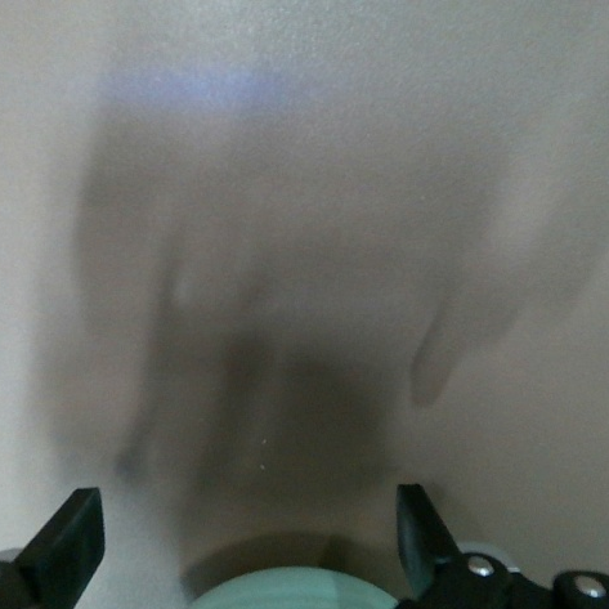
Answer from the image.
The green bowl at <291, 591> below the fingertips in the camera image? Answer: Yes.
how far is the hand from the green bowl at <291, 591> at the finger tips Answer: I estimate 5.0 centimetres.
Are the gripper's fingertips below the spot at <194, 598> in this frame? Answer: No.
